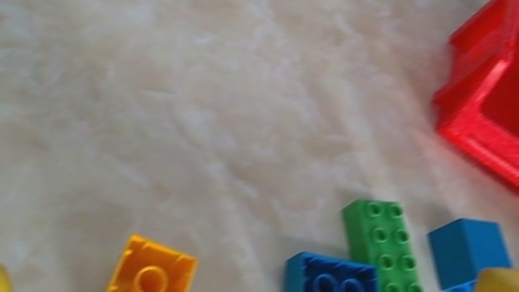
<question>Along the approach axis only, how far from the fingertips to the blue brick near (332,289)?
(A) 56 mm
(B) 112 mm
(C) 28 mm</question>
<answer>(B) 112 mm</answer>
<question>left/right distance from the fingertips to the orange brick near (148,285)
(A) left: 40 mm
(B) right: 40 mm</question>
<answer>(A) left: 40 mm</answer>
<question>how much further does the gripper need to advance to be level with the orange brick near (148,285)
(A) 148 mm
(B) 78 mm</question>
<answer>(B) 78 mm</answer>
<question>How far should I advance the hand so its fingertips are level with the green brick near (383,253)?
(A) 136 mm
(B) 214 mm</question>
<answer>(A) 136 mm</answer>
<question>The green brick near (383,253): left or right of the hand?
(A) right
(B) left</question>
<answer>(A) right</answer>
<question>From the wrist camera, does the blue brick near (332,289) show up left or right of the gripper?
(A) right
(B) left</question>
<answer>(A) right</answer>
